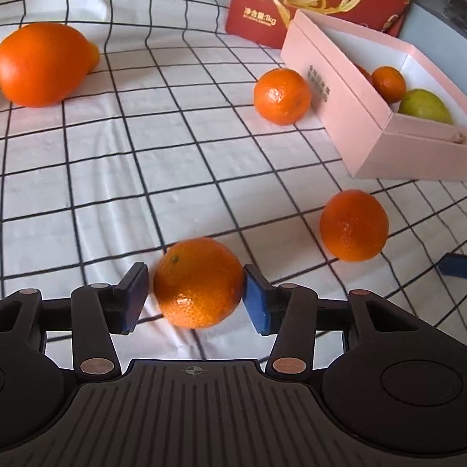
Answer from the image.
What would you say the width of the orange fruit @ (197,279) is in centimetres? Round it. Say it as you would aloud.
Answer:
four centimetres
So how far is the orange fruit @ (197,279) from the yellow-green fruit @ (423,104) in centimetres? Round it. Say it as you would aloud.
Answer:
thirty centimetres
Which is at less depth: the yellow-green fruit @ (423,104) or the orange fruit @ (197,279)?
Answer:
the orange fruit
